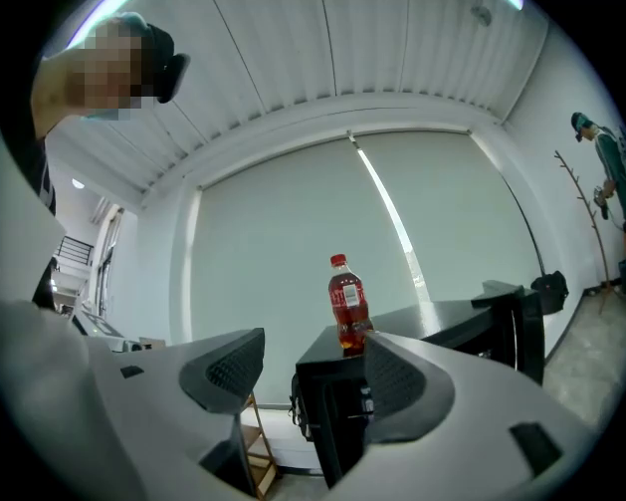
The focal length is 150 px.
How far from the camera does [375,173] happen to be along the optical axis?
1142 millimetres

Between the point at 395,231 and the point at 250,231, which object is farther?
the point at 250,231

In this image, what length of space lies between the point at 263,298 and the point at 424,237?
1.195 meters

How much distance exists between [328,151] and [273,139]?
0.576 meters

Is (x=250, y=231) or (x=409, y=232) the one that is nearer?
(x=409, y=232)

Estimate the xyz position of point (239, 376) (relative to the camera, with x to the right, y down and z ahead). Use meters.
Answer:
(-0.038, 0.066, 0.059)

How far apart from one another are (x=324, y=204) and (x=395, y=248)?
598 millimetres

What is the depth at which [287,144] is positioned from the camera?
1346mm

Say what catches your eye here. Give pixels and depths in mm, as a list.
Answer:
- bottle (349,317): 223 mm

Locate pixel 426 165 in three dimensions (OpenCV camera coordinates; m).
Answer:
(1.048, -0.786, 1.101)

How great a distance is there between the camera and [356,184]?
1.133 metres

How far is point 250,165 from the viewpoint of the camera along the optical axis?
1428 millimetres

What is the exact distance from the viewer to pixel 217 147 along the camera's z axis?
1.260 meters

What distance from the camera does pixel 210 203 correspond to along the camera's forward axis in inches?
54.10

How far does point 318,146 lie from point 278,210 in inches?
32.39

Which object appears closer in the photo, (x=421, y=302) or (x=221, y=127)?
(x=421, y=302)

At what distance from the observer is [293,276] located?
38.79 inches

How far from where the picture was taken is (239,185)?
4.475 feet
